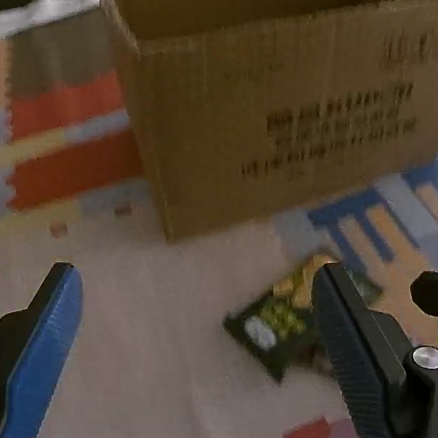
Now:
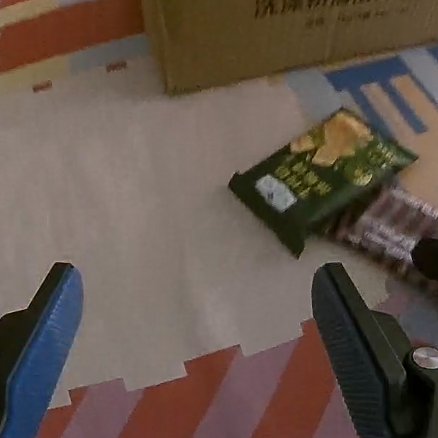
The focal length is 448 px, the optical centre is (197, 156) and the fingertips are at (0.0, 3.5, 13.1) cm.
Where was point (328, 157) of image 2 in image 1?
[305, 296]
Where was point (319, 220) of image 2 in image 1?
[296, 355]
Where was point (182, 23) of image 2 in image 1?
[179, 192]
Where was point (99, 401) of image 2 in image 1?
out of view
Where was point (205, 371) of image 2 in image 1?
out of view
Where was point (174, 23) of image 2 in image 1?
[172, 194]
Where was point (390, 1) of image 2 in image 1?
[362, 147]
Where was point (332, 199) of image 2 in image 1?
[307, 336]
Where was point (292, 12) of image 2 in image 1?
[274, 172]
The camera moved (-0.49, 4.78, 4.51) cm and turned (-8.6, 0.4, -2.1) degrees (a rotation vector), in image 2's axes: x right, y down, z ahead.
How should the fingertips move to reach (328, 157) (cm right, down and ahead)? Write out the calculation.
Same point in image 1: (305, 296)
Lens distortion: too large to triangulate
Estimated depth ≈ 21.6 cm
Right of the camera ≈ 6.5 cm
Down from the camera ≈ 0.0 cm
From the fingertips = (right, down, depth) − fingertips = (6.5, 0.0, 21.6) − (0.0, 3.5, 13.1) = (6.5, -3.5, 8.5) cm
Between the fingers? no
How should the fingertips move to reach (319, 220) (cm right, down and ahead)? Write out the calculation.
Same point in image 1: (296, 355)
Lens distortion: too large to triangulate
Estimated depth ≈ 19.3 cm
Right of the camera ≈ 5.4 cm
Down from the camera ≈ 2.9 cm
From the fingertips = (right, down, depth) − fingertips = (5.4, 2.9, 19.3) − (0.0, 3.5, 13.1) = (5.4, -0.6, 6.2) cm
Between the fingers? no
